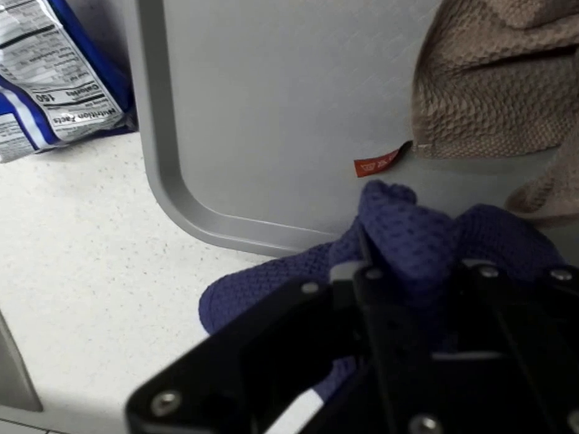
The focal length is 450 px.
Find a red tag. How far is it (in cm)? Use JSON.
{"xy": [377, 164], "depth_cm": 29.7}
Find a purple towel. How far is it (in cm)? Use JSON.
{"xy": [408, 235], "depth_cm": 13.9}
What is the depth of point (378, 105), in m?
0.29
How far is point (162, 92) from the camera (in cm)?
31.2
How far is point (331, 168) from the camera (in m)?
0.32
